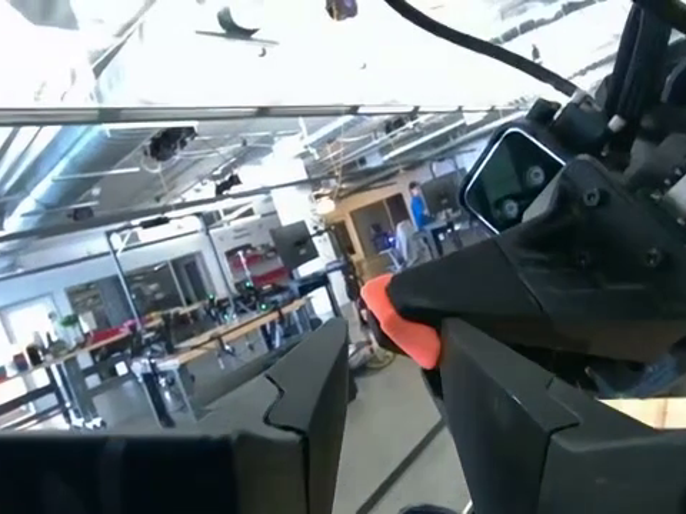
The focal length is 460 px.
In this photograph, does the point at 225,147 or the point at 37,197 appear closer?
the point at 37,197

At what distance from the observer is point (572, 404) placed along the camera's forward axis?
0.063 metres

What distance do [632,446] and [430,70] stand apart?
5.807 m

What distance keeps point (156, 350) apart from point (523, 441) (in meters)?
3.759

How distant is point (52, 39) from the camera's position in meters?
2.625

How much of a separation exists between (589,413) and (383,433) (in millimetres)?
3020

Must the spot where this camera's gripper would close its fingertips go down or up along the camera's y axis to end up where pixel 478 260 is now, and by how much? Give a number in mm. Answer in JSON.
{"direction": "up", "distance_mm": 19}

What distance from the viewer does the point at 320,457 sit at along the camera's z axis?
2.63 inches

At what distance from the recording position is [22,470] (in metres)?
0.034

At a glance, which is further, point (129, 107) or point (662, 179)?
point (129, 107)

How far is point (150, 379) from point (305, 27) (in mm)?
2957

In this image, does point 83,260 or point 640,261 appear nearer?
point 640,261

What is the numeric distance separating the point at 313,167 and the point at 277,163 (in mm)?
429

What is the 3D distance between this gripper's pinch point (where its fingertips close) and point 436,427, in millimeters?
2841

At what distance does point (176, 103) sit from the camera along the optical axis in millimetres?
3727

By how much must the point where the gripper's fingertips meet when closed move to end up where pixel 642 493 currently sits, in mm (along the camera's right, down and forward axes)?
(14, 2, -67)

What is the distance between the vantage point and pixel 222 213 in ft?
17.631

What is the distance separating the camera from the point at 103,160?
4.457 metres

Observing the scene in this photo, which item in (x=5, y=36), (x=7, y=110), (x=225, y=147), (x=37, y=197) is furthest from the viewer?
(x=225, y=147)

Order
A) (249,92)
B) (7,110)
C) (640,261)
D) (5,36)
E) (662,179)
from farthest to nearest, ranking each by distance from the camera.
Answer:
1. (249,92)
2. (7,110)
3. (5,36)
4. (662,179)
5. (640,261)

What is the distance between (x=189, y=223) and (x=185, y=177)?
0.532m

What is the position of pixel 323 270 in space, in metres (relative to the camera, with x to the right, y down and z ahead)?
(-0.179, 0.128, 4.416)

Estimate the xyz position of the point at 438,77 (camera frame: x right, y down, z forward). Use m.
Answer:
(1.129, -2.125, 5.447)

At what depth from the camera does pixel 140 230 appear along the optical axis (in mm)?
5114

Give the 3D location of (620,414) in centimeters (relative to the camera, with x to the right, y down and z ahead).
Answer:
(3.8, 2.2, 6.1)

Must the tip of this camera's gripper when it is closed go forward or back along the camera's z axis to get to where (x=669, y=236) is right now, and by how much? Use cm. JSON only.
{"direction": "forward", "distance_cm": 2.3}

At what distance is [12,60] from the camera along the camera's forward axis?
8.655 ft
